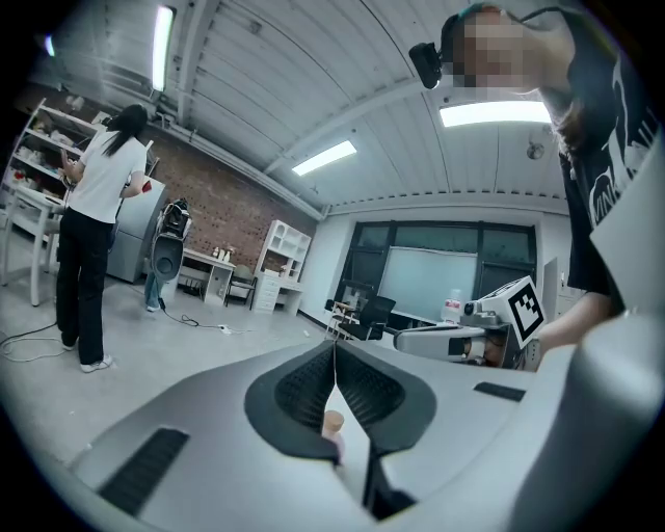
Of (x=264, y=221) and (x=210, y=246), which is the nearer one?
(x=210, y=246)

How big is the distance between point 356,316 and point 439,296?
1.500 m

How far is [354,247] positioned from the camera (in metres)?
3.632

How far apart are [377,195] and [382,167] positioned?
80.4 cm

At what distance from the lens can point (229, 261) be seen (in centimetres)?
279.2

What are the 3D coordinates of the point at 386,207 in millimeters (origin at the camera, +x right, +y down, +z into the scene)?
(1040, -1157, 2916)

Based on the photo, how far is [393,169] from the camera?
2155 mm

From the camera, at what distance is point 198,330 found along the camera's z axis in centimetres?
132.1

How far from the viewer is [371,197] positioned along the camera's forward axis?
311.2 cm

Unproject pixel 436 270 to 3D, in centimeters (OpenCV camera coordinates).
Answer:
(179.4, 8.8, 243.9)

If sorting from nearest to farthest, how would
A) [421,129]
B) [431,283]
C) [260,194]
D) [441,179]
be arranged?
[421,129] < [441,179] < [431,283] < [260,194]

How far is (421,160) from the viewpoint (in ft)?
5.852

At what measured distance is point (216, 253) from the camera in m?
2.555

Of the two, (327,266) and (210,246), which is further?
(327,266)

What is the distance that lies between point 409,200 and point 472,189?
108.8 centimetres

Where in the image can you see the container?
(333,421)

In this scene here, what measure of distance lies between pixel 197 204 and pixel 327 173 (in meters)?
2.484

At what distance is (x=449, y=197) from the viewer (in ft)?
7.089
